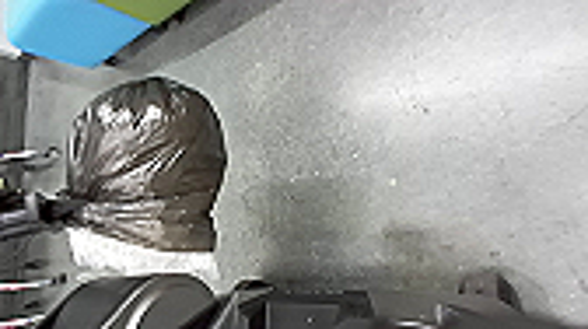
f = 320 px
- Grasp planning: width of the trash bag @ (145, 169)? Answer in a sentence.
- It measures about 0.246m.
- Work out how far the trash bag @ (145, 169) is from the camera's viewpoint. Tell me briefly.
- 0.496m.
